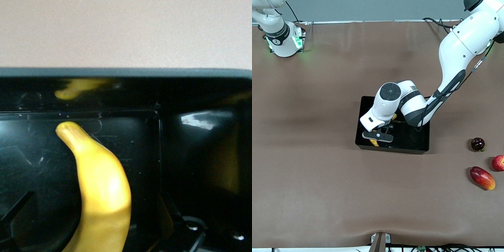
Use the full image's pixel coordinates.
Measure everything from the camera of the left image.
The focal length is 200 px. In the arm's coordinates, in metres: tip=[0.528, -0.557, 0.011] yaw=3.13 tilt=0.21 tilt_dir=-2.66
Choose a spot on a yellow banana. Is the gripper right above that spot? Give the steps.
Yellow banana: pixel (101, 184)
Where the gripper would land: (98, 205)
Error right in the image ≈ 0.001 m
Error up in the image ≈ 0.023 m
Image right, in the arm's axes = (cos(yaw), sin(yaw)) = (cos(3.13), sin(3.13)) = (-1.000, 0.012)
Image up, in the arm's axes = (-sin(yaw), cos(yaw)) = (-0.012, -1.000)
Move = error right · image right + error up · image up = 0.001 · (-1.000, 0.012) + 0.023 · (-0.012, -1.000) = (-0.001, -0.023) m
New position = tip + move = (0.528, -0.557) + (-0.001, -0.023) = (0.527, -0.580) m
Distance to move = √((-0.001)² + (-0.023)²) = 0.023 m
Lined up (within 0.02 m)? 0.023 ≥ 0.02, so no
